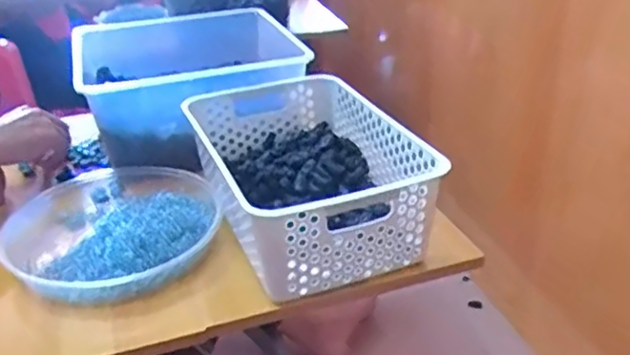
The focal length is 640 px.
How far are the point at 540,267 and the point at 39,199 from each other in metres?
0.847

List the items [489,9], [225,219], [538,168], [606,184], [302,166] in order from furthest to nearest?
1. [489,9]
2. [538,168]
3. [606,184]
4. [302,166]
5. [225,219]

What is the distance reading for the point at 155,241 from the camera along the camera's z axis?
65.0 centimetres

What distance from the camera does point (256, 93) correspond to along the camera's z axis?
0.818 meters

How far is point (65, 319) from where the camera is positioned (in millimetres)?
621

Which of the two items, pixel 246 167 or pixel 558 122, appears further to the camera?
pixel 558 122

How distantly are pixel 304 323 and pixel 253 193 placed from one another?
544 millimetres

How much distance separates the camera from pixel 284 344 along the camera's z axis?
119.5 cm

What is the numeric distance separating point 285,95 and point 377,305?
62.7cm

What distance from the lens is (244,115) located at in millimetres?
818

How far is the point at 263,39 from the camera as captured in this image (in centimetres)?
100.3

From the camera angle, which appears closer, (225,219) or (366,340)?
(225,219)

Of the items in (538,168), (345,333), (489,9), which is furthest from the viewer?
(489,9)

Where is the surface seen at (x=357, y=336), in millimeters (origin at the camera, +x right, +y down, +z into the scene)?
(86, 322, 1302)

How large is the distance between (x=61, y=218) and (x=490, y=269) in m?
0.857

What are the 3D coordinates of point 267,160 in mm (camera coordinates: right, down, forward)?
(-57, -20, 773)

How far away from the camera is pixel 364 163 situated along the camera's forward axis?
74.9 cm

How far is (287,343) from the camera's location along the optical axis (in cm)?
119.9

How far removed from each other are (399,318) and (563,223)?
1.308ft

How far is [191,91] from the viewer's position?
0.785 m

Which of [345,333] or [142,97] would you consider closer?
[142,97]

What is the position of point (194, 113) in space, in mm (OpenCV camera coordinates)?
(-146, -78, 777)

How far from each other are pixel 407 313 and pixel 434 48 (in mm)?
631
